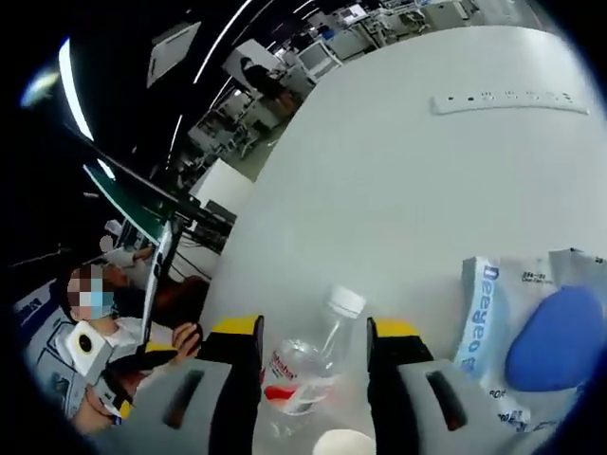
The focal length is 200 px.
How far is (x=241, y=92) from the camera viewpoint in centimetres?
403.3

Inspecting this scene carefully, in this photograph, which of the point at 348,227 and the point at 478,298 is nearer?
the point at 478,298

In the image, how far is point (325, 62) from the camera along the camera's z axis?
76.79 inches

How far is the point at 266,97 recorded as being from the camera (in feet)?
9.250

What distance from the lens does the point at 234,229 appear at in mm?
463

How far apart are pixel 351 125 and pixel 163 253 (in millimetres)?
425

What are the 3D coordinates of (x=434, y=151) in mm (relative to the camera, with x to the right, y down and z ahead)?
(140, -91, 186)

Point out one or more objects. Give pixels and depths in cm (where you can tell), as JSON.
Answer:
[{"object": "white bench", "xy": [397, 190], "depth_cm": 20.2}, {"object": "clear glossy plastic bottle", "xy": [308, 366]}]

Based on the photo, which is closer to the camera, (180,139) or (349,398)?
(349,398)

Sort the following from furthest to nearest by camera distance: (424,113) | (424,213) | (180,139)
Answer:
(180,139), (424,113), (424,213)

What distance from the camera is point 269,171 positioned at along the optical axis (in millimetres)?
485

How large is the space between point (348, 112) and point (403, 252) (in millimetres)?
334

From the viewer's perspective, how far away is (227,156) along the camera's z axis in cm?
433.7

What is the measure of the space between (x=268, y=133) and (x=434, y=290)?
442.9 centimetres

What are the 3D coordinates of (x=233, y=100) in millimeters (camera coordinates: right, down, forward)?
(-2047, -3352, 4091)

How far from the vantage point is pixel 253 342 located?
75mm

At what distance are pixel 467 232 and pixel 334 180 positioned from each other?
0.197m

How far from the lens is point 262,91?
266.3 centimetres
